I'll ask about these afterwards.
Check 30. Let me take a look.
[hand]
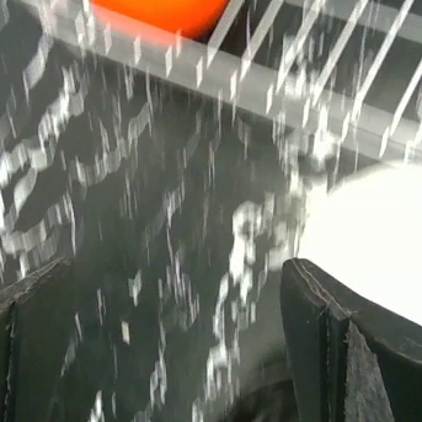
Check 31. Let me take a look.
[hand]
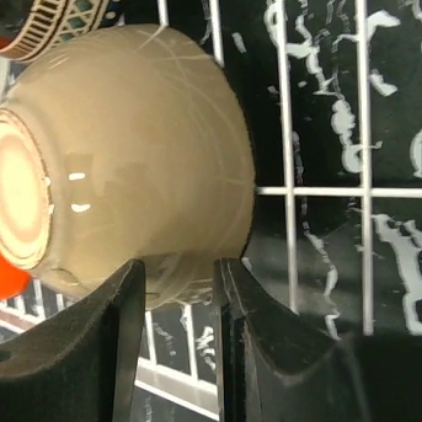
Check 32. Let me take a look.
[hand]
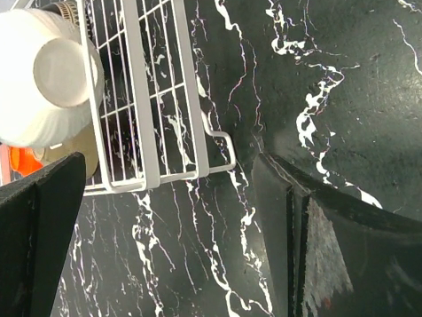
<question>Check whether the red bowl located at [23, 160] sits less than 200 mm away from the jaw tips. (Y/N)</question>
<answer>N.</answer>
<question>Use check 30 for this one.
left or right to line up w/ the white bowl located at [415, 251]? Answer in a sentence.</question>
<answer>Measured against the claw, the white bowl located at [415, 251] lies right.</answer>
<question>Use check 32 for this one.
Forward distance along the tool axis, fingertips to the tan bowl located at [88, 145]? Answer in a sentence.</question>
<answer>Depth-wise, along the approach, the tan bowl located at [88, 145] lies in front of the fingers by 173 mm.</answer>
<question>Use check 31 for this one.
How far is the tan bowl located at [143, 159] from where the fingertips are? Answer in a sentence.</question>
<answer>The separation between the fingertips and the tan bowl located at [143, 159] measures 35 mm.</answer>
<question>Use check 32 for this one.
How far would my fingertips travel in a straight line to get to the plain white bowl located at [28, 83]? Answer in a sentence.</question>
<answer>The distance from the fingertips to the plain white bowl located at [28, 83] is 153 mm.</answer>
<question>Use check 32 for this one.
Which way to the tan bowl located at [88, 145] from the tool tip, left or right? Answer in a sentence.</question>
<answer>To line up with the tan bowl located at [88, 145], the gripper must shift left.</answer>
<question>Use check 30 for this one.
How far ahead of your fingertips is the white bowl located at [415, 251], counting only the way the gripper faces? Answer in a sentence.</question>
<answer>Moving straight along its axis, the tool tip reaches the level of the white bowl located at [415, 251] after 69 mm.</answer>
